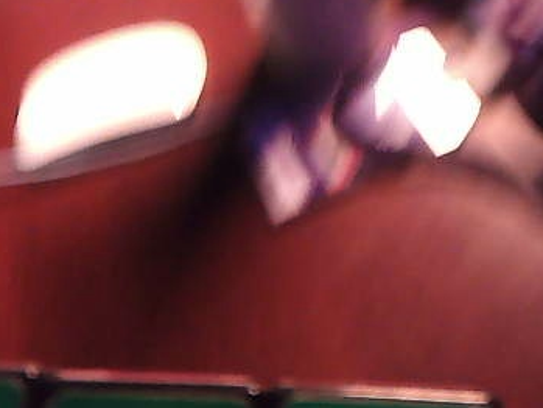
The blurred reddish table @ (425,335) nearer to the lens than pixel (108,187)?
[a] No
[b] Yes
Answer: [b] Yes
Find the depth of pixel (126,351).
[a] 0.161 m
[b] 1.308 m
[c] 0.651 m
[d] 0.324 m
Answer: [d] 0.324 m
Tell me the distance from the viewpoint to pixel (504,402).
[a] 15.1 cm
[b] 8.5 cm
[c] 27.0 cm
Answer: [c] 27.0 cm
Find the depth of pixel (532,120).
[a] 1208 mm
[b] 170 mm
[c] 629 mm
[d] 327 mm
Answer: [d] 327 mm
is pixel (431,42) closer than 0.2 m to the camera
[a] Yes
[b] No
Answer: [b] No
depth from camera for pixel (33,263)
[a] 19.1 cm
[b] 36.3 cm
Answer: [b] 36.3 cm
